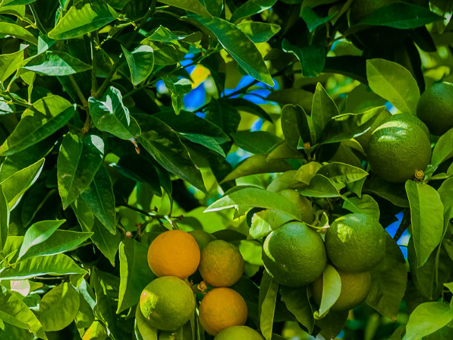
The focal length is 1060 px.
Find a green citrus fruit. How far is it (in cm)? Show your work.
Position in the image: (294, 255)
Endpoints: (273, 230), (315, 278)
Size in the image = sqrt((315 - 273)**2 + (278 - 230)**2) = 64 px
Real size ~ 6.7 cm
Distance = focal length * real size / size in the image = 1060 * 6.7 / 64 = 111.0 cm
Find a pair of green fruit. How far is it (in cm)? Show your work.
Position in the image: (337, 247)
Endpoints: (262, 257), (384, 254)
Size in the image = sqrt((384 - 262)**2 + (257 - 254)**2) = 122 px
Real size ~ 13.0 cm
Distance = focal length * real size / size in the image = 1060 * 13.0 / 122 = 113.0 cm
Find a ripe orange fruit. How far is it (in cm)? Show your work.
Position in the image: (174, 255)
Endpoints: (147, 256), (200, 252)
Size in the image = sqrt((200 - 147)**2 + (256 - 252)**2) = 53 px
Real size ~ 6.1 cm
Distance = focal length * real size / size in the image = 1060 * 6.1 / 53 = 122.0 cm
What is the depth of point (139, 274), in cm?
125.5
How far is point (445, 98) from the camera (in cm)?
125.3
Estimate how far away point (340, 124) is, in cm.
119.0
